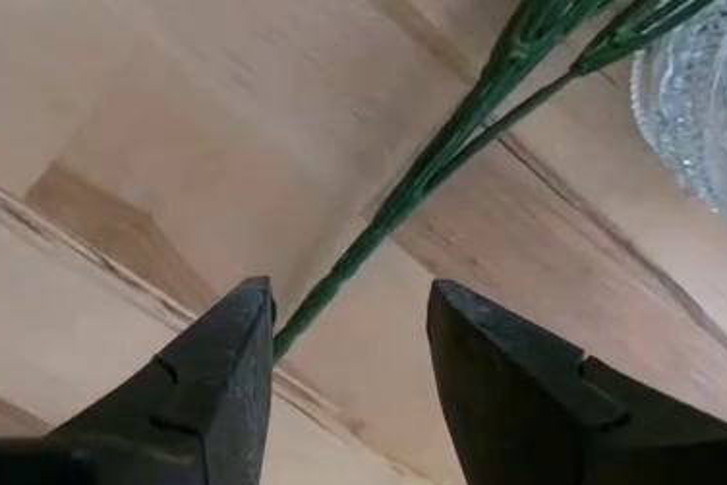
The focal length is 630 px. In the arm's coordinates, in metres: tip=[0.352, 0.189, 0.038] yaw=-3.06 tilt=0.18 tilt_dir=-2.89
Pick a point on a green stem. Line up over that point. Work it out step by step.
Green stem: at (385, 223)
Where the gripper would land: (311, 209)
Error right in the image ≈ 0.018 m
Error up in the image ≈ -0.004 m
Image right, in the arm's axes = (cos(yaw), sin(yaw)) = (cos(-3.06), sin(-3.06)) = (-0.997, -0.082)
Image up, in the arm's axes = (-sin(yaw), cos(yaw)) = (0.082, -0.997)
Move = error right * image right + error up * image up = 0.018 * (-0.997, -0.082) + (-0.004) * (0.082, -0.997) = (-0.018, 0.003) m
New position = tip + move = (0.352, 0.189) + (-0.018, 0.003) = (0.334, 0.192) m
Length of the move = sqrt((-0.018)^2 + 0.003^2) = 0.018 m
Lined up before the move (within 0.02 m)? 0.018 < 0.02, so yes
